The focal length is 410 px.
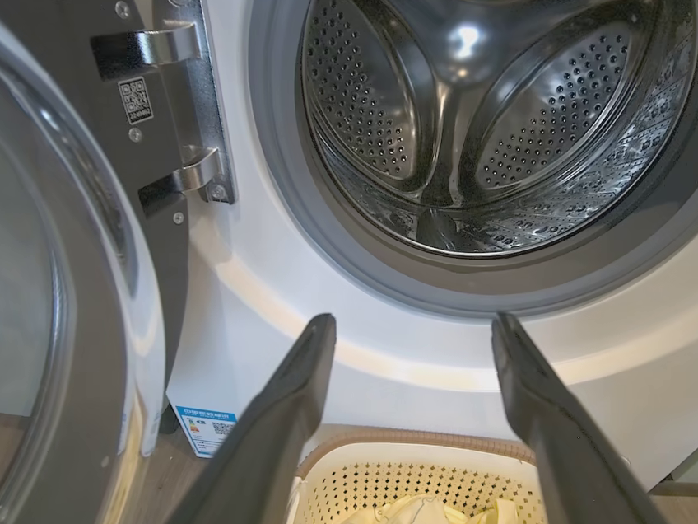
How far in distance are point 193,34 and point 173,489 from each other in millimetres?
532

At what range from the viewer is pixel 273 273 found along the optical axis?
1.130 feet

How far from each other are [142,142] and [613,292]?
34.1 centimetres

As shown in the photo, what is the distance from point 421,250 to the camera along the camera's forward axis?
374 millimetres

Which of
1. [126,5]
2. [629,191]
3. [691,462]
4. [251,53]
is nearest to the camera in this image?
[126,5]

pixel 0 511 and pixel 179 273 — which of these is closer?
pixel 0 511

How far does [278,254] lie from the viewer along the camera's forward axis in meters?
0.332

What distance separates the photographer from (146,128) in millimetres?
232

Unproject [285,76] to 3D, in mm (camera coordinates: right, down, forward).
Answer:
(-37, -110, 249)

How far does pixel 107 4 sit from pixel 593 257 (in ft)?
1.116

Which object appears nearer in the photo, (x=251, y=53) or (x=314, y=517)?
(x=251, y=53)

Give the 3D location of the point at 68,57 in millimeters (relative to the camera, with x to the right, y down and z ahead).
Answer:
(-113, -83, 178)

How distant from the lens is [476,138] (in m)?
0.587

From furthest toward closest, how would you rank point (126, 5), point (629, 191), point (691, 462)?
point (691, 462)
point (629, 191)
point (126, 5)

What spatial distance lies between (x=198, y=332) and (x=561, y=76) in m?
0.536

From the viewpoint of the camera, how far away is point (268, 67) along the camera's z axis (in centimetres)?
24.8

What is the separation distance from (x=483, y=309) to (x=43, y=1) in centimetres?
31.8

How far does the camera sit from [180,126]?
0.849 feet

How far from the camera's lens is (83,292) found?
0.684ft

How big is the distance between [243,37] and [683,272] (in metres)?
0.345

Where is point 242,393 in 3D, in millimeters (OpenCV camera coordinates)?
(-107, 135, 434)

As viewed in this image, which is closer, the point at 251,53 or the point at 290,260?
the point at 251,53

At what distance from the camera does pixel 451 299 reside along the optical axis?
33.5 centimetres
